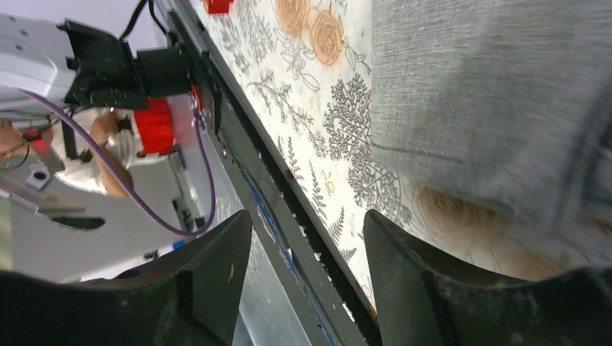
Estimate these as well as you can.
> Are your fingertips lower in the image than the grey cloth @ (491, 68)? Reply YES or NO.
YES
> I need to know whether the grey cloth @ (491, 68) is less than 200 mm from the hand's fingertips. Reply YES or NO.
YES
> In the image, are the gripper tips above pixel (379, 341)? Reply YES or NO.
YES
